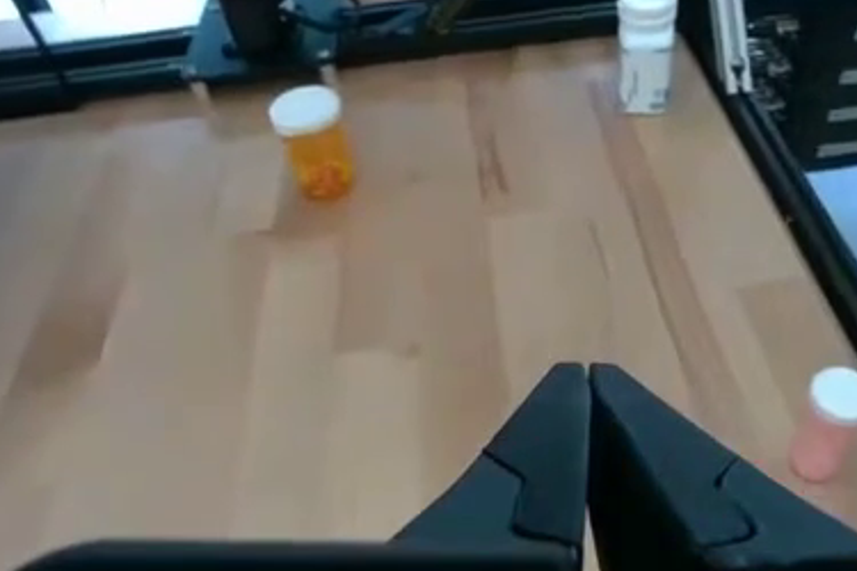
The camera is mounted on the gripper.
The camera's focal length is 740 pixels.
To slide the orange medicine bottle near <307, 117> toward the white bottle near <645, 1>, which way do I push it, left or right, from the camera's view?
a: left b: right
Answer: b
Sliding the white bottle near <645, 1> straight sideways out of the frame, which way is the shorter trip, left or right?
a: right b: left
Answer: a
